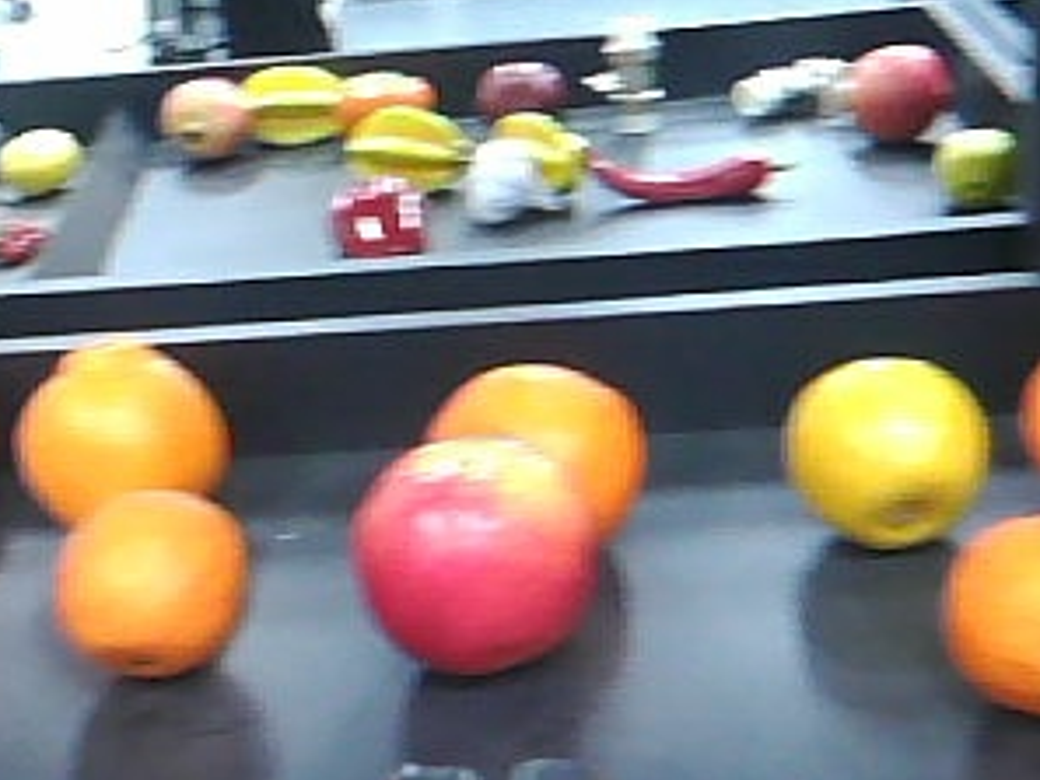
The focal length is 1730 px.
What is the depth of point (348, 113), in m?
1.55
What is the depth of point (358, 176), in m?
1.47
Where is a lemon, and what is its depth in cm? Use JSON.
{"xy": [887, 438], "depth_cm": 71.8}
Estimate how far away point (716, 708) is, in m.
0.65
